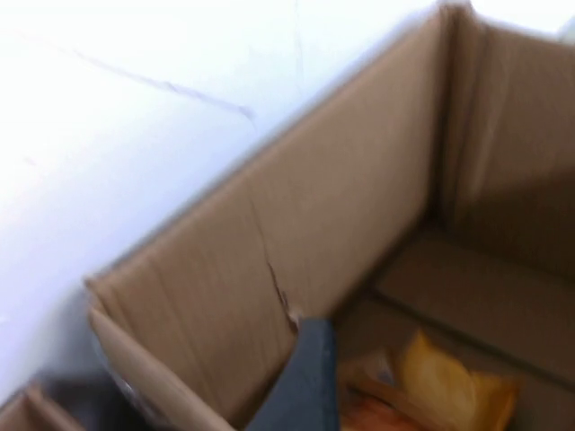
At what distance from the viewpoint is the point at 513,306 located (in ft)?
1.493

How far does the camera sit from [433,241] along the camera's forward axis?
20.32 inches

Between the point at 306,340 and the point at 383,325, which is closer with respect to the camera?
the point at 306,340

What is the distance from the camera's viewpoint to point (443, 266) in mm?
494

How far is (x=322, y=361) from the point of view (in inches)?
3.57

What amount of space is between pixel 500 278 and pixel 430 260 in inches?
2.39

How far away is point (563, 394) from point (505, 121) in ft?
0.675

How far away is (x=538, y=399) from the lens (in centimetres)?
39.7

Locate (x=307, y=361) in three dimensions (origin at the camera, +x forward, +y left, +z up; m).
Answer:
(0.091, -0.004, -0.023)

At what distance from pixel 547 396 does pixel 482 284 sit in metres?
0.108

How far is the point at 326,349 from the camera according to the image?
0.095 meters

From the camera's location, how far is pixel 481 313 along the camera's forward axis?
1.486 ft

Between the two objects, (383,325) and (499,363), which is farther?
(383,325)

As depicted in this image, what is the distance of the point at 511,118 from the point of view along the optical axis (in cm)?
40.9

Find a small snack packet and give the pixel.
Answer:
[431,386]

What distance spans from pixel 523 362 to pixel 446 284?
90 millimetres

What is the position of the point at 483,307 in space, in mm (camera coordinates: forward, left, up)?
(457, -167, -71)
